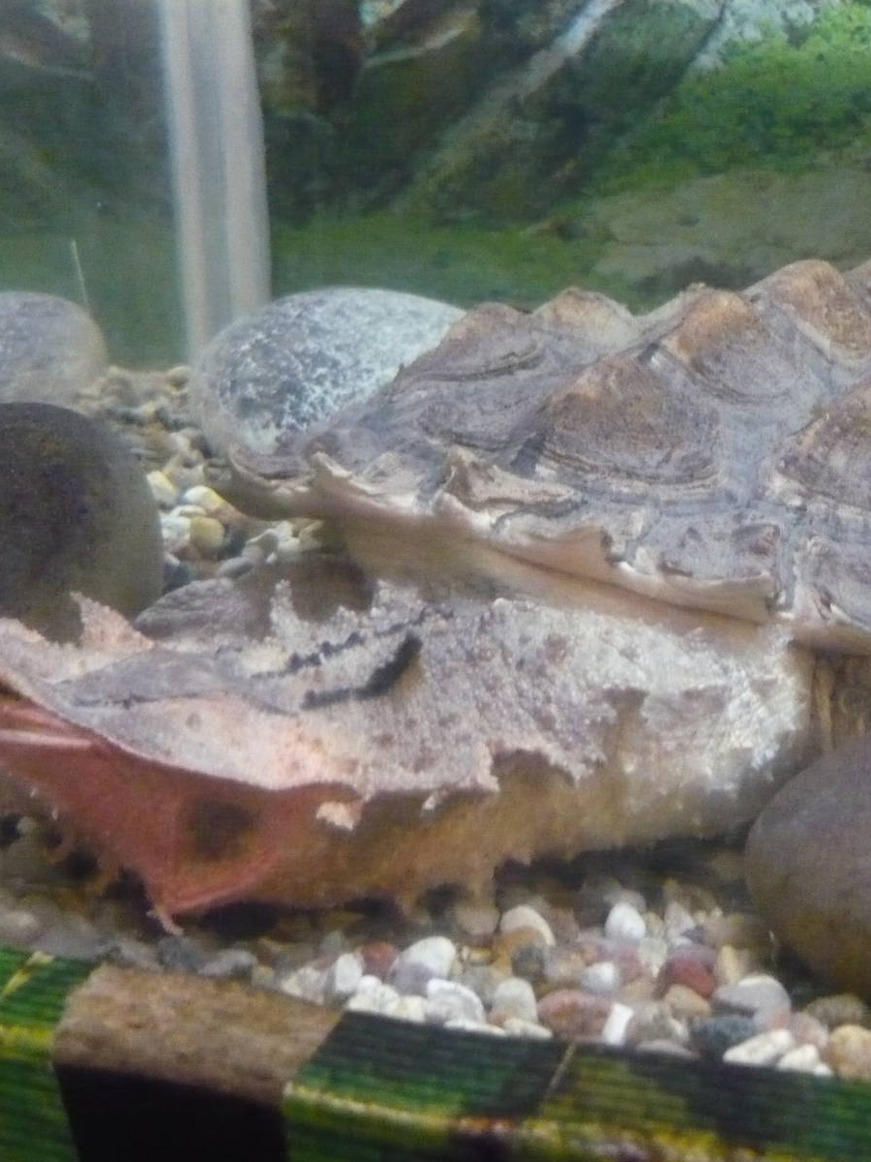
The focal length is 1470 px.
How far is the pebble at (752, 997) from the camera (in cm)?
50.3
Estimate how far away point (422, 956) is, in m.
0.513
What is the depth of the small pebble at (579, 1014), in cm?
49.3
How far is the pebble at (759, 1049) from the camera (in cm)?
41.4
